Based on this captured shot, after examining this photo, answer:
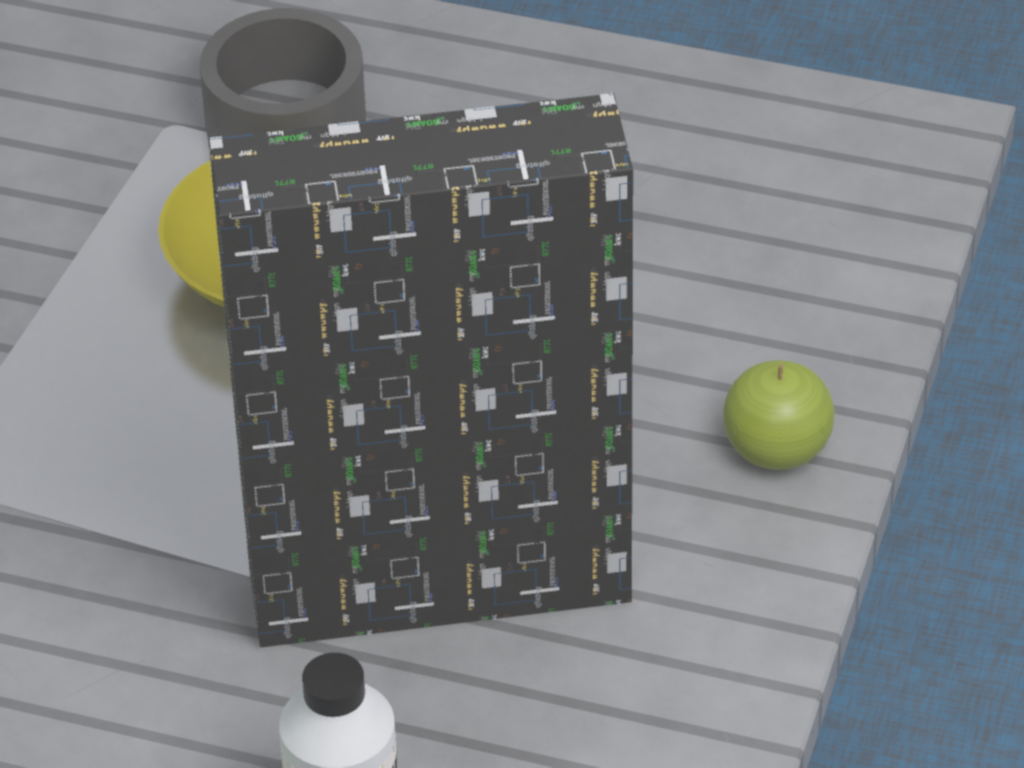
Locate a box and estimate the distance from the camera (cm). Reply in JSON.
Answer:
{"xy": [431, 365], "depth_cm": 200.2}

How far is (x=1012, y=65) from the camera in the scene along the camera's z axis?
340.0 cm

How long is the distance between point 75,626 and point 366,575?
16.2 cm

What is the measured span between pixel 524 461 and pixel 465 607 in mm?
109

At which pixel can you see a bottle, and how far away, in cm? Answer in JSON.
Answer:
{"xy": [337, 719], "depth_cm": 196.7}

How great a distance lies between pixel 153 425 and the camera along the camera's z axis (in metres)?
2.25

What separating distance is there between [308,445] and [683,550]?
0.813 feet

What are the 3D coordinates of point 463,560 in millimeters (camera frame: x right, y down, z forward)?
(-25, 91, 2105)

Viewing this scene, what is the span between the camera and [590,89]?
7.998 ft

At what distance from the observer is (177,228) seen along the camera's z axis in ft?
7.61

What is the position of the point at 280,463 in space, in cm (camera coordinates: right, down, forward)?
(-11.5, 4.0, 203.5)

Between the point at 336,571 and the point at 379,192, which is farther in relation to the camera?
the point at 336,571

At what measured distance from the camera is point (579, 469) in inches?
81.50

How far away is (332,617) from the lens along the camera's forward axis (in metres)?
2.12

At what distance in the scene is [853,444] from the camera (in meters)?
2.23

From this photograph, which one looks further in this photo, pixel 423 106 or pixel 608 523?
pixel 423 106

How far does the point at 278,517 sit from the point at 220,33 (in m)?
0.44

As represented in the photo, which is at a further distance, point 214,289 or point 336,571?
point 214,289

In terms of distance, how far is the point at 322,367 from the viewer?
1992 mm
